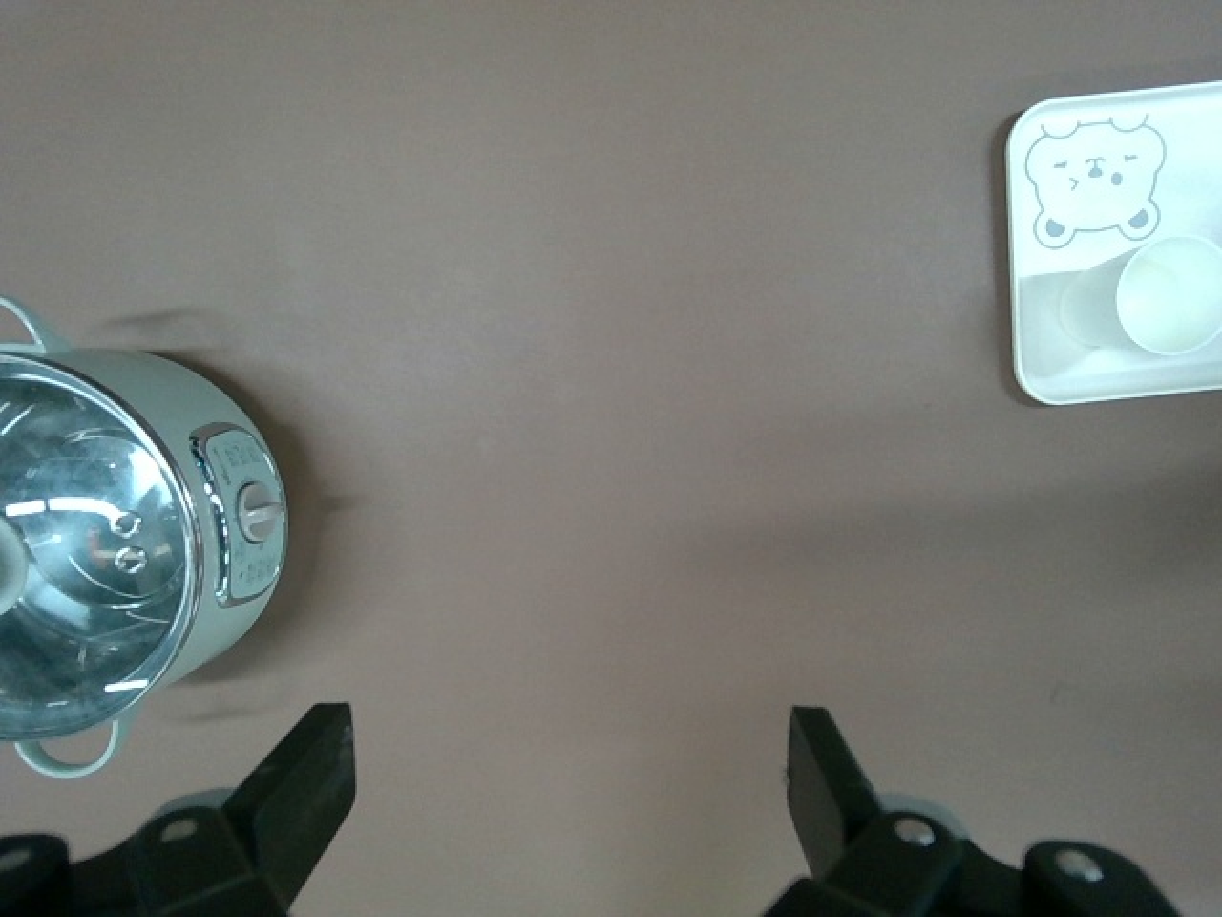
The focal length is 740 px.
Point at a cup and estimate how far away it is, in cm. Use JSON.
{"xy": [1152, 297], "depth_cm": 50.1}
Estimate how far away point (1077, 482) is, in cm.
57.3
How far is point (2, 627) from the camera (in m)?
0.49
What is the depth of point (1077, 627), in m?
0.59
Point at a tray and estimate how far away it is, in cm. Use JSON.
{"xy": [1142, 151], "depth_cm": 54.2}
